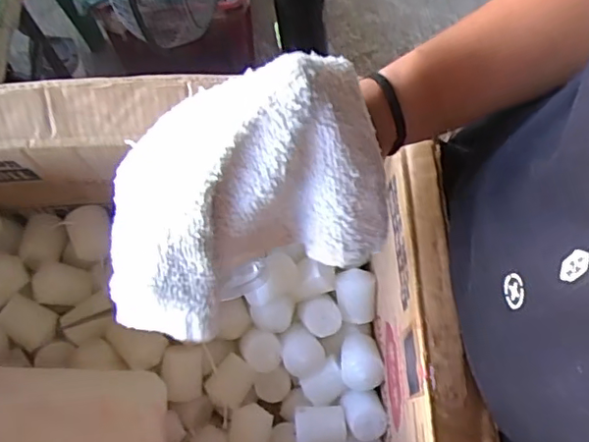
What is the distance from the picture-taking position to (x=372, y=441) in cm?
52.8

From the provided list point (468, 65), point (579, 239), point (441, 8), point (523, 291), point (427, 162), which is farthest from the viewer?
point (441, 8)

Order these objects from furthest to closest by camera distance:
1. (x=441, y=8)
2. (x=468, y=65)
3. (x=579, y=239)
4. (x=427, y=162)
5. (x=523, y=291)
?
(x=441, y=8)
(x=427, y=162)
(x=468, y=65)
(x=523, y=291)
(x=579, y=239)

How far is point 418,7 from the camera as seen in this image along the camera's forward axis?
174.6cm

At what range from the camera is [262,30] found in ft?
5.435

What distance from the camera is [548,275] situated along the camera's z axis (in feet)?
0.838

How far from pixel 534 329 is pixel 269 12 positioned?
4.875ft

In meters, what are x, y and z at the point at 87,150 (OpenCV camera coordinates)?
(-0.150, -0.051, 0.421)

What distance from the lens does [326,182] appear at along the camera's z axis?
287mm

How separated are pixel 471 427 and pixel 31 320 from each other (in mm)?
380

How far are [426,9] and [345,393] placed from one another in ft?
4.835

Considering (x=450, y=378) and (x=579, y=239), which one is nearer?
(x=579, y=239)

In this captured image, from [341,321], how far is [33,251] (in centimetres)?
29.2

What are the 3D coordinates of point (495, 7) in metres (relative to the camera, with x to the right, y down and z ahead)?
(0.124, -0.132, 0.358)

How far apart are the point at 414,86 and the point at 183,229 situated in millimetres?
162

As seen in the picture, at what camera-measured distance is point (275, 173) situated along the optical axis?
270 millimetres

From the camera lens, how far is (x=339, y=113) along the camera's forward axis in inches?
10.26

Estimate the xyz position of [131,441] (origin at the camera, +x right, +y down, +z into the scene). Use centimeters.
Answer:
(-13.1, 17.7, 46.3)

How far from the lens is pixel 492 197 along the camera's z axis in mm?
332

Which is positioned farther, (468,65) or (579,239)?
(468,65)

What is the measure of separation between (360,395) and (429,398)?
0.616ft

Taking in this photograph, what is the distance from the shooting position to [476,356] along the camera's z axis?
342 millimetres

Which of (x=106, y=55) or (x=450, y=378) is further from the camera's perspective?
(x=106, y=55)
